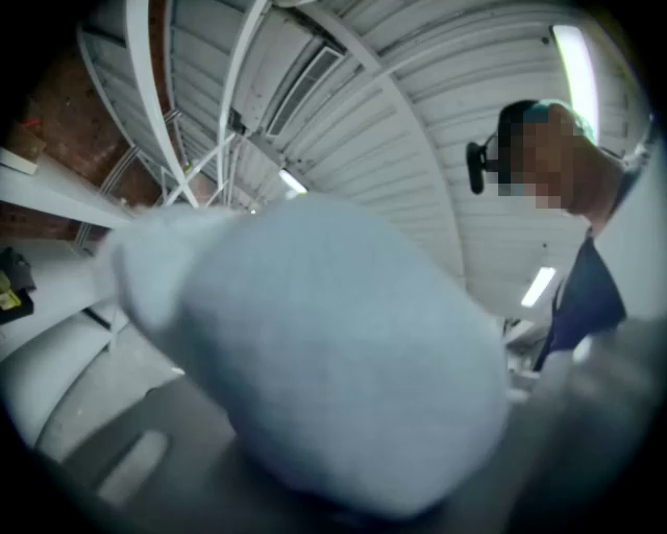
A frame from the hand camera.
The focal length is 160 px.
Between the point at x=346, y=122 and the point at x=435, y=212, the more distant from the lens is the point at x=435, y=212.
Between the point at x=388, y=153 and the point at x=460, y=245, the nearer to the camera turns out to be the point at x=388, y=153.
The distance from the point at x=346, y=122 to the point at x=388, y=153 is two feet.
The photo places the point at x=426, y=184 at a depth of five feet.
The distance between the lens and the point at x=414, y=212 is seven feet.
